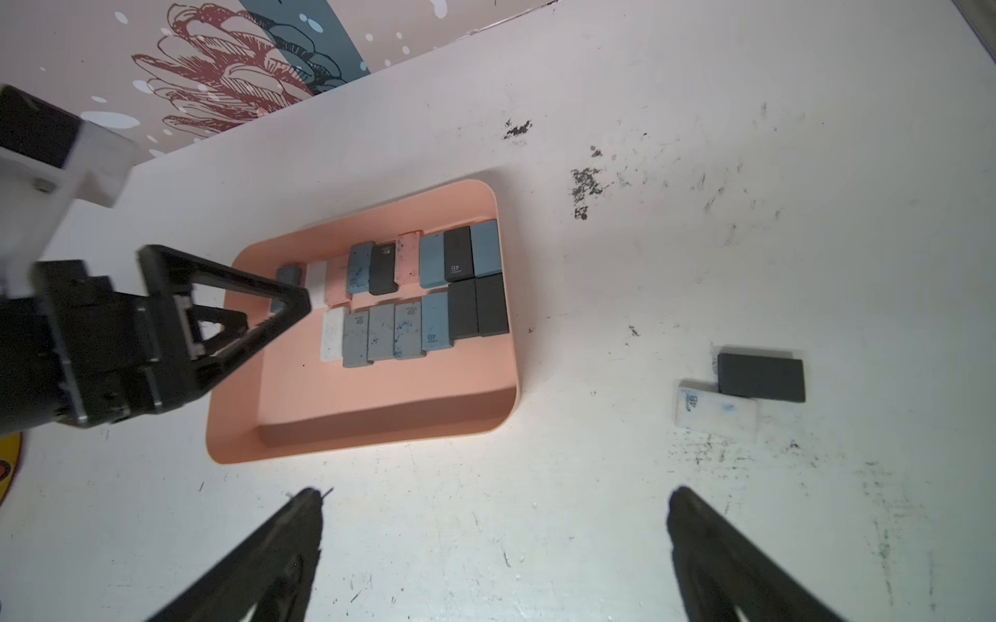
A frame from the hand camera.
How wide does the black eraser near (760, 377) measure? A rough figure will do.
Approx. 1 in
Depth reading at the white eraser near (715, 413)? A rough figure will do.
Approx. 9 in
How far is the black eraser near (760, 377) from where the picture was taken? A rough figure will do.
Approx. 9 in
